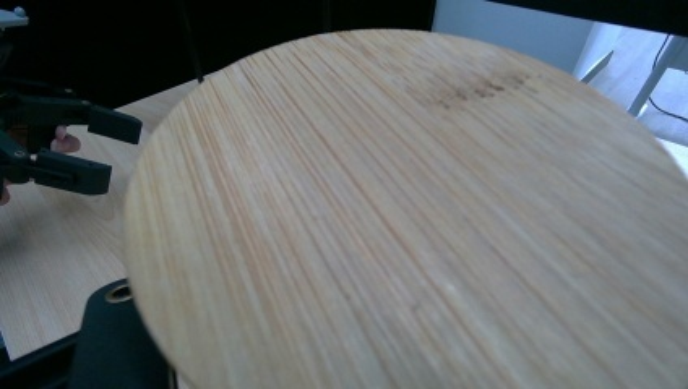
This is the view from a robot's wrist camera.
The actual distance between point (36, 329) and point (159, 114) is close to 0.303 meters.
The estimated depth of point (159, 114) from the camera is 0.467 meters.
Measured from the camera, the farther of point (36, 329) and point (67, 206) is point (67, 206).
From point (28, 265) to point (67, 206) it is 0.070 meters.
